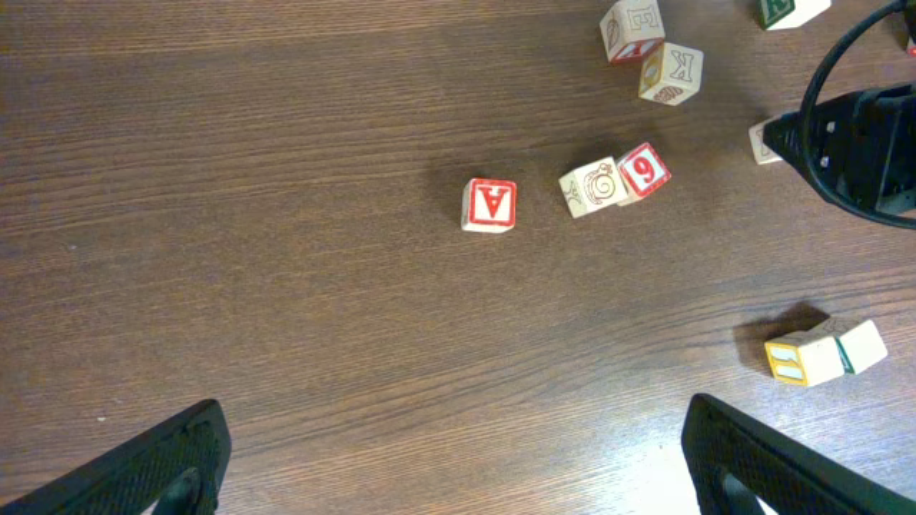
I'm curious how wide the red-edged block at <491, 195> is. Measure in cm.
3.3 cm
